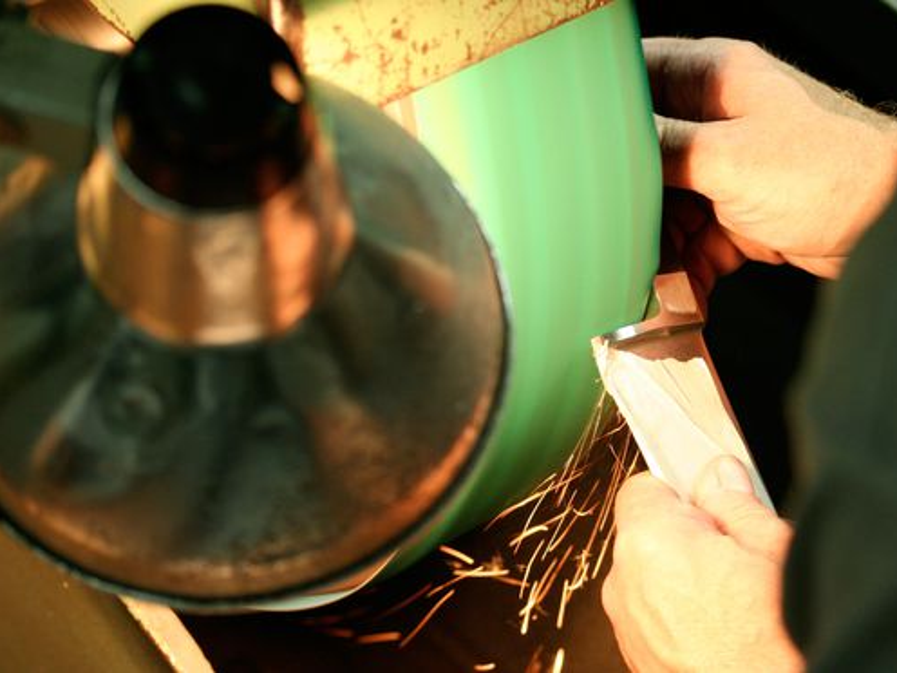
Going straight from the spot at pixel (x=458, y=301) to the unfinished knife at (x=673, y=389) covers 0.340 m.
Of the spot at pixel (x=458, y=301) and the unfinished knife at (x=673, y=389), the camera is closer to the spot at pixel (x=458, y=301).
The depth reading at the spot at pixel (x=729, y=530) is 0.790 m.
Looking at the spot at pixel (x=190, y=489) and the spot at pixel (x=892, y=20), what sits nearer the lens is the spot at pixel (x=190, y=489).
